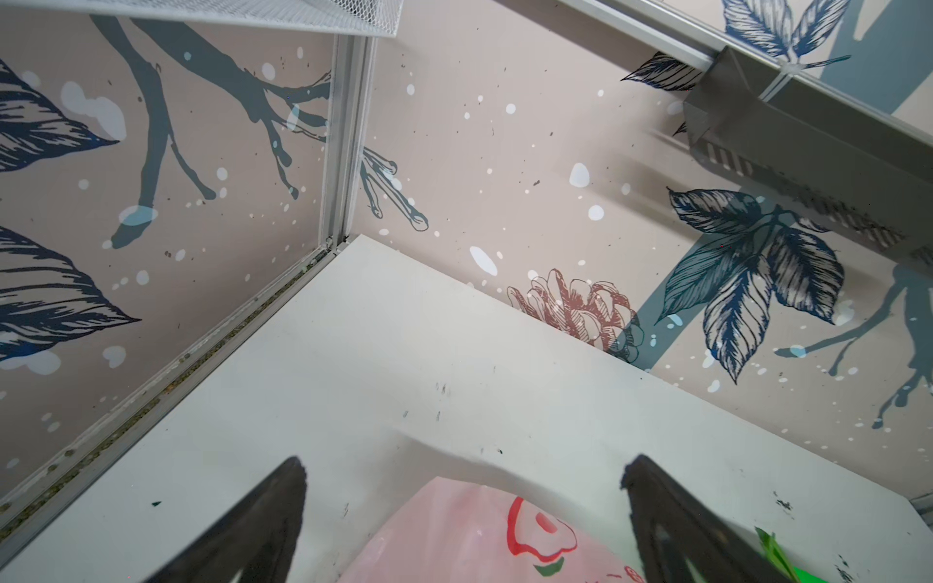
Operator: How far is the plastic bag at (513, 549) displaced vertically from the end effector's aim, in the end effector frame, in millimetres?
Robot: 192 down
Operator: Would you say the plastic bag at (513, 549) is left or right of the gripper?
Robot: right
